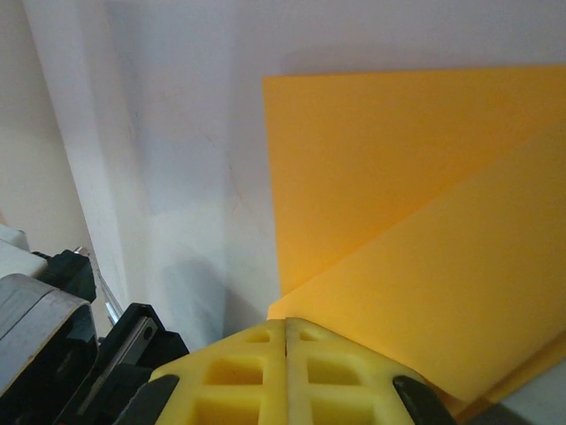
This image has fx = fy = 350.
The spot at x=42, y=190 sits 61 cm from the camera.
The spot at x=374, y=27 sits 6 cm from the camera.
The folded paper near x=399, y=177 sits 7 cm from the camera.
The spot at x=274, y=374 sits 6 cm from the camera.
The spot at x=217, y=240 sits 15 cm from the camera.
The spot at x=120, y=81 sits 21 cm from the camera.
